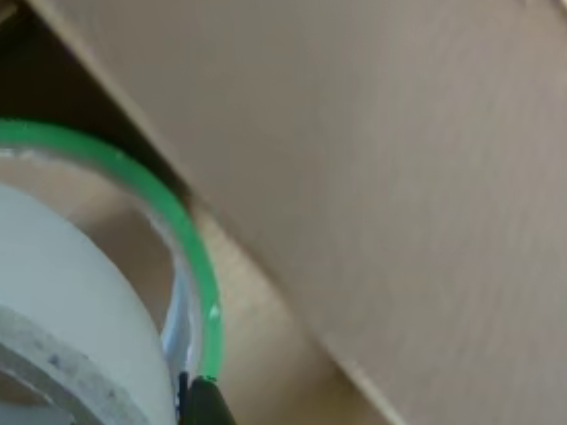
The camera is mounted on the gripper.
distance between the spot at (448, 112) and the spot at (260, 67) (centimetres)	4.8
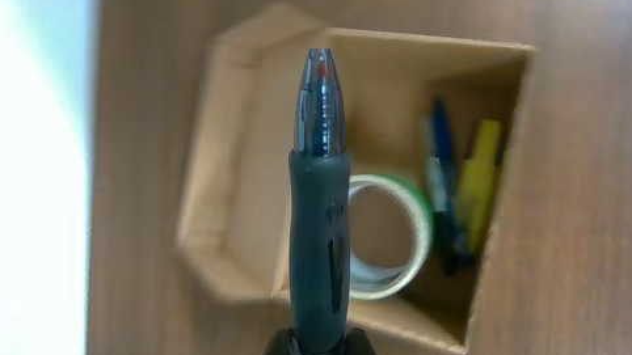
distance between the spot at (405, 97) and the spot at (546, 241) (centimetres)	16.5
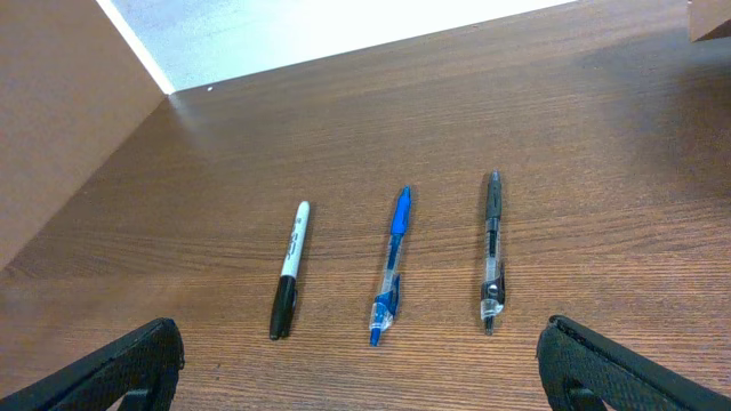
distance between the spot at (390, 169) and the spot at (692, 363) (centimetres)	25.5
